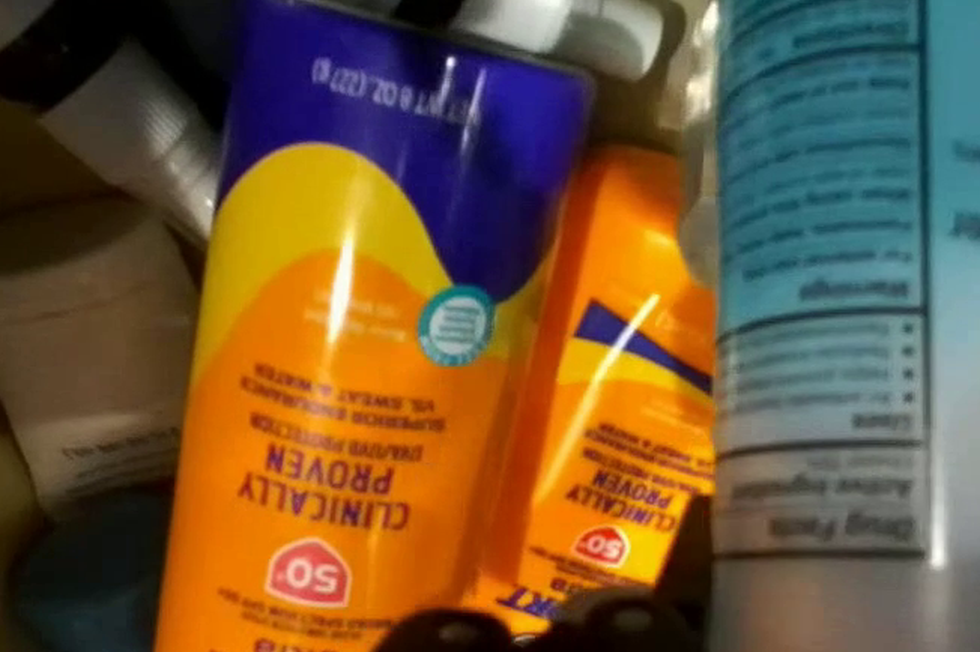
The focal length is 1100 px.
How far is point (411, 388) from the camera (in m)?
0.178
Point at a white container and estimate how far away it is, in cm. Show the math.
Location: (66, 289)
Endpoints: (28, 213), (161, 479)
Size in pixels = √((161 − 28)² + (479 − 213)²) = 297 px
True size ≈ 5.9 cm
Distance = focal length × true size ÷ size in pixels = 1100 × 5.9 ÷ 297 = 21.9 cm
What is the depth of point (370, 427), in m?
0.178
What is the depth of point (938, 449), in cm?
13.2
